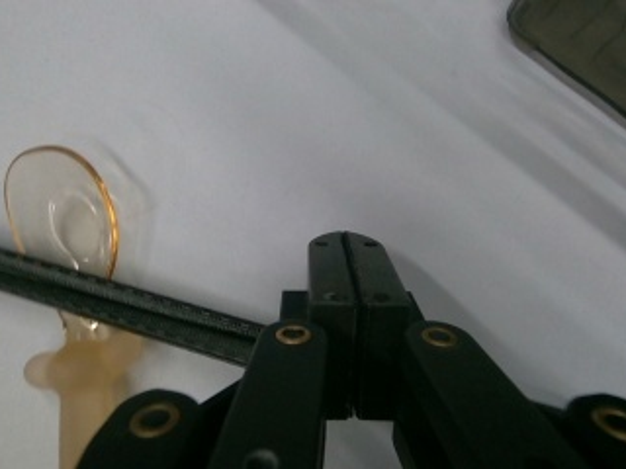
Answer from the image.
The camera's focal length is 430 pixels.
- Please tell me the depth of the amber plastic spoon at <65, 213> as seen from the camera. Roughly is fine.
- Approximately 12 cm.
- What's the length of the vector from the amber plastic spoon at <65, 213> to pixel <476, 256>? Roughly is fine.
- Just about 11 cm.
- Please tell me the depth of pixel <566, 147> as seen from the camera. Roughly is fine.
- Estimated at 12 cm.
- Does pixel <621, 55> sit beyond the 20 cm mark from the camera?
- No.
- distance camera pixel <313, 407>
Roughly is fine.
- Roughly 5 cm.
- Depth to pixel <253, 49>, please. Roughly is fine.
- Somewhere near 13 cm.
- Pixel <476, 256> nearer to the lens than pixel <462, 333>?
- No.
